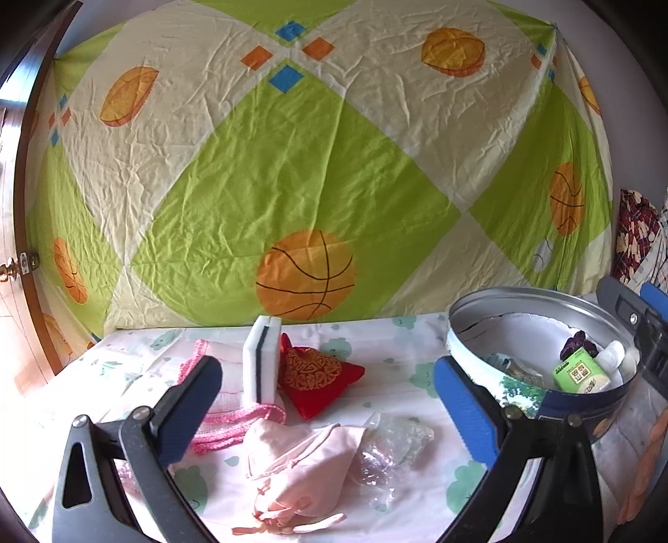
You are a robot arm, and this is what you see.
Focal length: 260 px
Input: closer one? the spot at (412, 103) / the spot at (278, 498)
Output: spot at (278, 498)
Input: How far off is the spot at (261, 368) from whoever took this picture in mm? Digits only.
Output: 201
Input: At what distance from the camera does the spot at (295, 355) appear in mm? Digits only.
Output: 269
